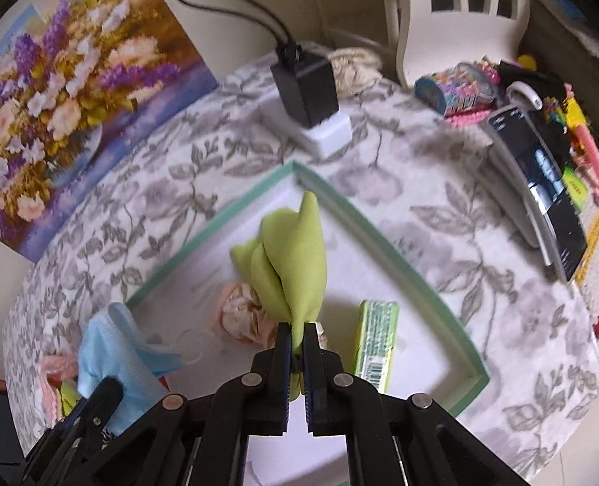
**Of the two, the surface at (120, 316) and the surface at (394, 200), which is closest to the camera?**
surface at (120, 316)

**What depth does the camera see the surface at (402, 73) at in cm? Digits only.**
25.6

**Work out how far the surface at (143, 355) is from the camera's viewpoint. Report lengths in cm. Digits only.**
14.2

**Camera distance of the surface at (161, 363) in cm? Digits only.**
15.1

